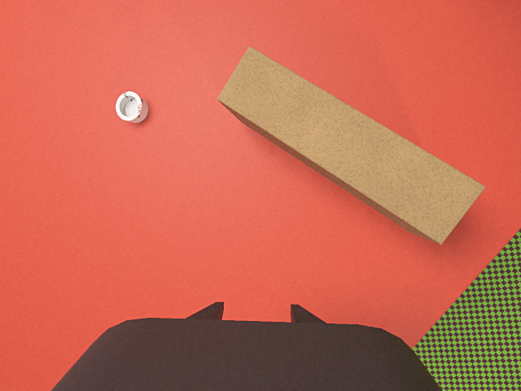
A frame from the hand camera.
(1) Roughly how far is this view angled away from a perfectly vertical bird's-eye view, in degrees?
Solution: 12°
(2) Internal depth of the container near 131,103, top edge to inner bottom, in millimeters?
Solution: 10 mm
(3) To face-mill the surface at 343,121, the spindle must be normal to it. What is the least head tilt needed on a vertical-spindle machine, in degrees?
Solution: 0°
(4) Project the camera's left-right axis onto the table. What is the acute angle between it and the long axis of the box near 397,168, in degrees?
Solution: 34°
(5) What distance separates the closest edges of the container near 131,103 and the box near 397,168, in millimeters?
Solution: 107 mm
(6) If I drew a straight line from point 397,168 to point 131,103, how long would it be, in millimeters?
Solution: 276 mm
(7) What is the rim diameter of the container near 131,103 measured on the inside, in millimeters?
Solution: 23 mm
